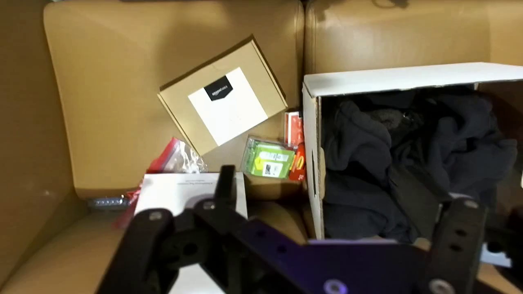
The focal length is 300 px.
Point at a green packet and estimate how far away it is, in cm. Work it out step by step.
Location: (269, 154)
Endpoints: (243, 154), (292, 163)
Size in pixels = √((292 − 243)² + (163 − 154)²) = 50 px
Real size ≈ 11.8 cm
Depth = focal length × real size / size in pixels = 300 × 11.8 / 50 = 70.8 cm
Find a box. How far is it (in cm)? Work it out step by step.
Location: (226, 96)
Endpoints: (176, 124), (271, 71)
Size in pixels = √((271 − 176)² + (124 − 71)²) = 109 px
Real size ≈ 23.3 cm
Depth = focal length × real size / size in pixels = 300 × 23.3 / 109 = 64.1 cm
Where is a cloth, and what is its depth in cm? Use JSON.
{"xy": [443, 137], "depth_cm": 45.0}
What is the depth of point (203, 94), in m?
0.64
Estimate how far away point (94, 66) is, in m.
0.65
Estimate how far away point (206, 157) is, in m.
0.70
